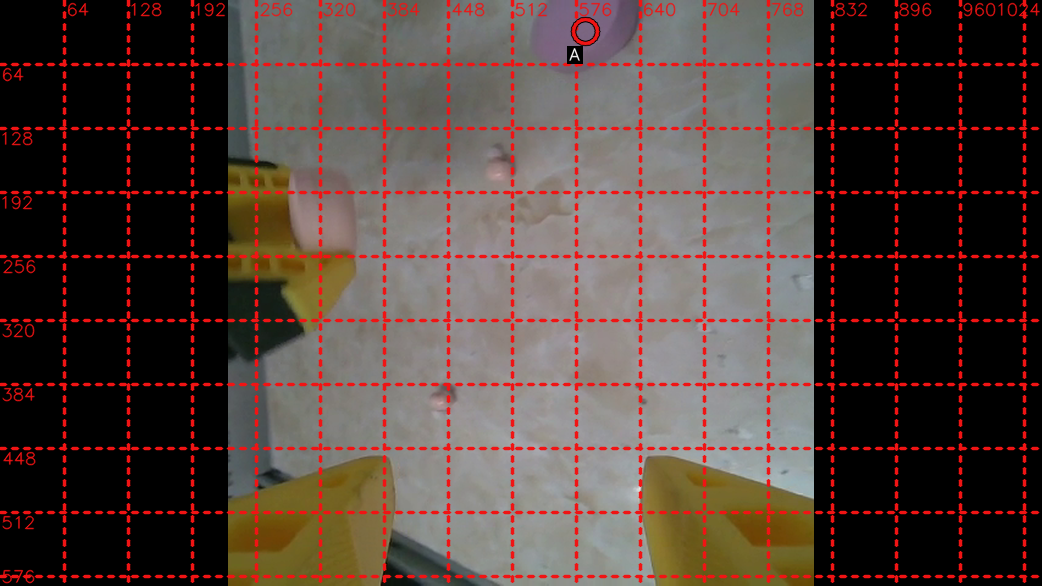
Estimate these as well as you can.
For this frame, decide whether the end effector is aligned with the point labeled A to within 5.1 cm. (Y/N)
N
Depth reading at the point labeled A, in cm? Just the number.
25.7
